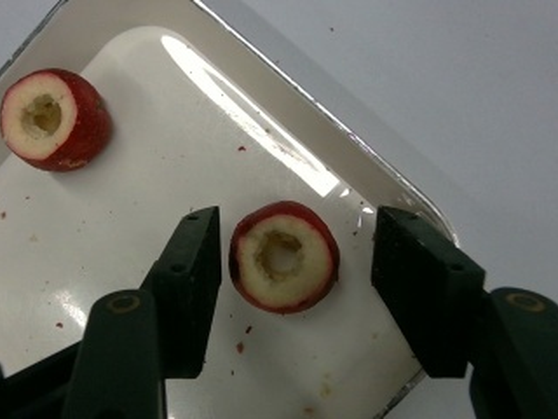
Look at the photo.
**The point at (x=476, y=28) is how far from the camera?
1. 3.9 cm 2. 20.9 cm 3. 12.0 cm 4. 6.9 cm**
3

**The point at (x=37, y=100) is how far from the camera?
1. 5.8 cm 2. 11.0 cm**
2

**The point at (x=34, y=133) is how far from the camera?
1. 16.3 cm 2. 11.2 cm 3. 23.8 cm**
2

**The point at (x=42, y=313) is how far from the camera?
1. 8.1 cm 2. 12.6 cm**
2

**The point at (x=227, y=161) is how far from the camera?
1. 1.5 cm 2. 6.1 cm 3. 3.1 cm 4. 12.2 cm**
4

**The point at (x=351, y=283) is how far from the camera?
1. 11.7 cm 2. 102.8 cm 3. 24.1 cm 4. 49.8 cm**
1

